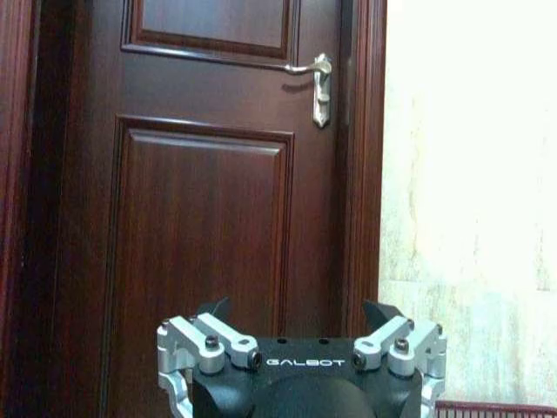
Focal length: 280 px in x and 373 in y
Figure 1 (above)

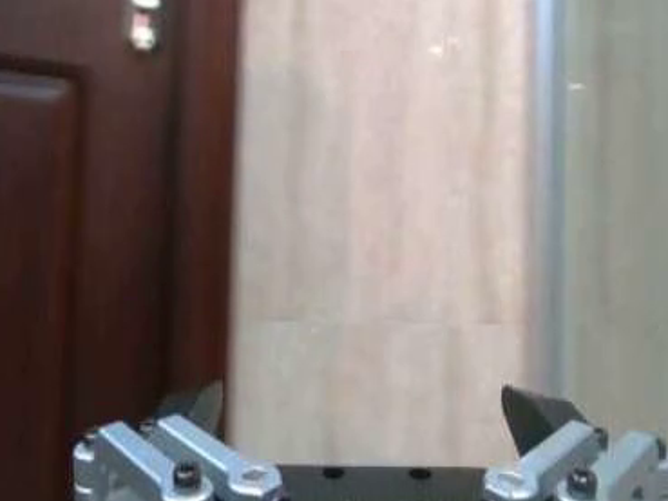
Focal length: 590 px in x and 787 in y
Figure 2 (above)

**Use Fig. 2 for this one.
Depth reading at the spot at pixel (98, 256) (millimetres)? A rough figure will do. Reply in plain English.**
Relative to the camera, the spot at pixel (98, 256) sits at a depth of 862 millimeters.

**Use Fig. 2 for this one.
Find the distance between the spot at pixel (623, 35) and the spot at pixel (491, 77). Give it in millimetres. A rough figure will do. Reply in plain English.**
A string stretched from the spot at pixel (623, 35) to the spot at pixel (491, 77) would measure 210 millimeters.

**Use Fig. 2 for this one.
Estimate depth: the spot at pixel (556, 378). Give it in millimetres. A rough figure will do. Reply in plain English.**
The spot at pixel (556, 378) sits 980 millimeters from the camera.

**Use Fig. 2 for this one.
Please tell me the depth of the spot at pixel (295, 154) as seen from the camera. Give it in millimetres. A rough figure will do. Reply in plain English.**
The photo places the spot at pixel (295, 154) at a depth of 867 millimeters.

